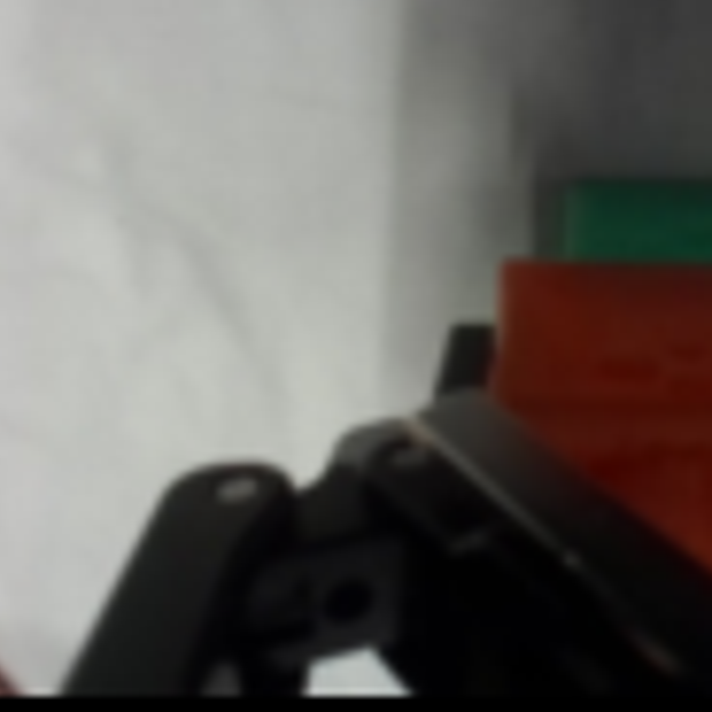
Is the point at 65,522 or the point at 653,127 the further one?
the point at 65,522

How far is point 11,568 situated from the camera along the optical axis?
0.279m

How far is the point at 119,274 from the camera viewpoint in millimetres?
236

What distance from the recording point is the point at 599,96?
193mm

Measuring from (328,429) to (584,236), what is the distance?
0.089 meters

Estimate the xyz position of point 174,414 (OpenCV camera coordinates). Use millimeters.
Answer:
(-43, 13, 249)

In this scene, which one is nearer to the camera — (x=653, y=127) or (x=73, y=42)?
(x=653, y=127)

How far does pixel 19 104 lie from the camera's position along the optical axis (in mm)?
223

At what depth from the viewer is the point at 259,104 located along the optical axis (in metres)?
0.211

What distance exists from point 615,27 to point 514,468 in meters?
0.126

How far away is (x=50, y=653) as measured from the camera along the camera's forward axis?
0.289 metres

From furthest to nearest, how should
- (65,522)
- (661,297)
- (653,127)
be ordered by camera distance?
(65,522), (653,127), (661,297)

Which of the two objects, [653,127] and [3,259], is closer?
[653,127]

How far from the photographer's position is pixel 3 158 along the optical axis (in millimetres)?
229

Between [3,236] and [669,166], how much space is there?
6.07 inches

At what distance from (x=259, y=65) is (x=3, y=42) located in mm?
56

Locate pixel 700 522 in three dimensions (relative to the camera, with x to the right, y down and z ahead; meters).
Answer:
(0.044, 0.022, 0.118)

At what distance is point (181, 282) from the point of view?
234 mm

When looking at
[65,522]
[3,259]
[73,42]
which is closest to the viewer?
[73,42]

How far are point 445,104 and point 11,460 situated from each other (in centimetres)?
14.4

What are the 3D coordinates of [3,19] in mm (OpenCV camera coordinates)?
(-75, -74, 215)

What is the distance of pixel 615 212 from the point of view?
18.8 centimetres

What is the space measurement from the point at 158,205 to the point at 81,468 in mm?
75
